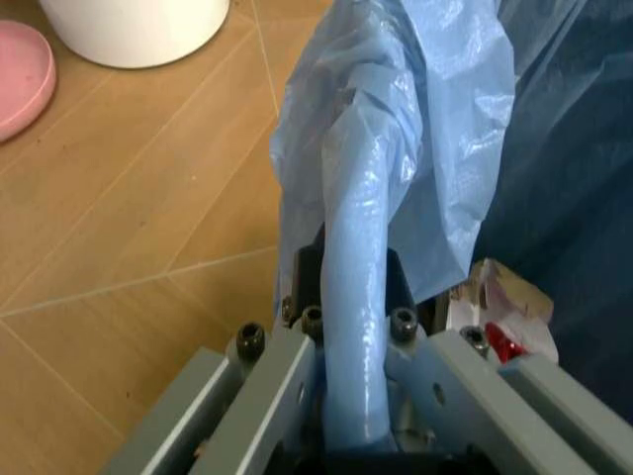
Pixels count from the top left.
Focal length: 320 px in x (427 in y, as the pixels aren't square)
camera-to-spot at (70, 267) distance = 0.424 meters.
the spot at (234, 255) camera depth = 0.458 meters.
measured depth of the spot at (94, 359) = 0.385 meters.
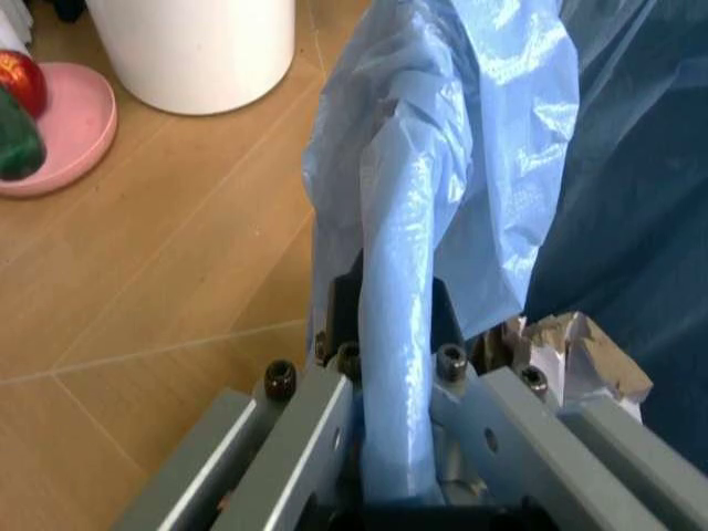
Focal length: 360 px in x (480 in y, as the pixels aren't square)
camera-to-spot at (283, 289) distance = 0.492 meters.
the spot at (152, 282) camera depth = 0.474 meters.
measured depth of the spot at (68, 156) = 0.531 meters.
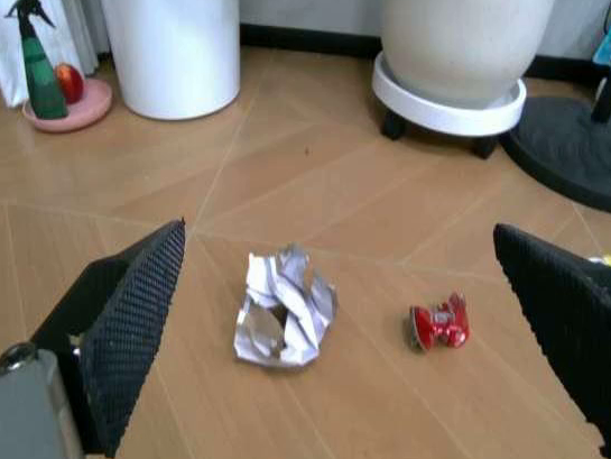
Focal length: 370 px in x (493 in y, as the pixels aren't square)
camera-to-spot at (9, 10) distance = 0.877 meters.
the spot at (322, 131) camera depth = 0.961 meters.
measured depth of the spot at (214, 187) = 0.785 meters.
